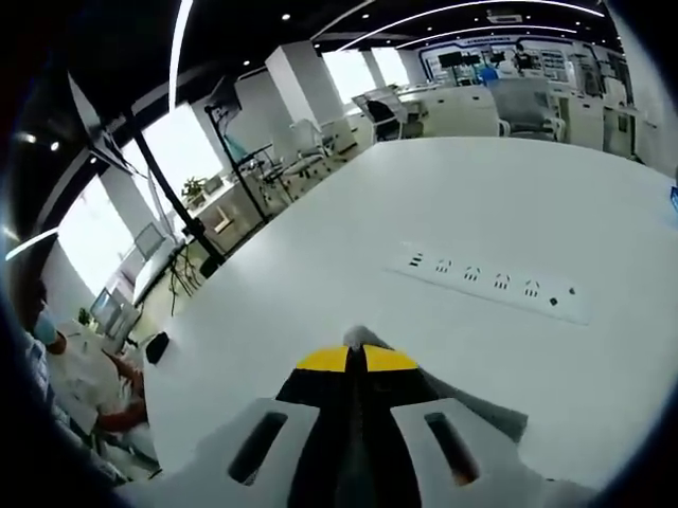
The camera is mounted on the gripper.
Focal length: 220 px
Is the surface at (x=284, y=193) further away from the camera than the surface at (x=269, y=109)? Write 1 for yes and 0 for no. 0
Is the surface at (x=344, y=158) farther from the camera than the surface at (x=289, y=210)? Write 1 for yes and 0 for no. 1
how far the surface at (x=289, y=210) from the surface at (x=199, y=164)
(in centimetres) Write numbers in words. Four hundred thirty-three centimetres
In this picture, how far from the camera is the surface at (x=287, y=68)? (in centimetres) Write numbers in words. Three hundred six centimetres
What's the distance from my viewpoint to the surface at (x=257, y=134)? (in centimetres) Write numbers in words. Three hundred eighty-nine centimetres
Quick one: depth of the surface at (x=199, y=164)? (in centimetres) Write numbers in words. Three hundred fifty-four centimetres
